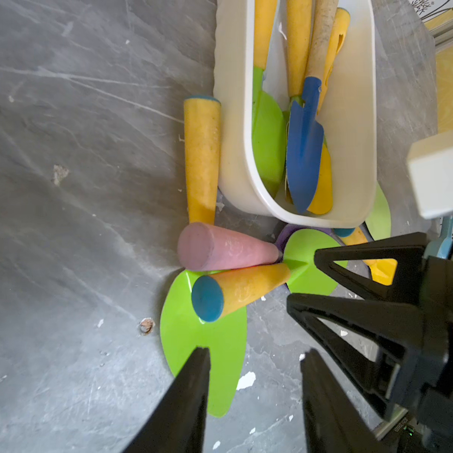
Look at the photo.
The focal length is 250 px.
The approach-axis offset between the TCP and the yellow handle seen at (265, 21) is 191 mm.
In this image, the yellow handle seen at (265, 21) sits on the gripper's right.
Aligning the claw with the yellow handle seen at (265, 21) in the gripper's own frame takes 13 mm to the right and 131 mm up.
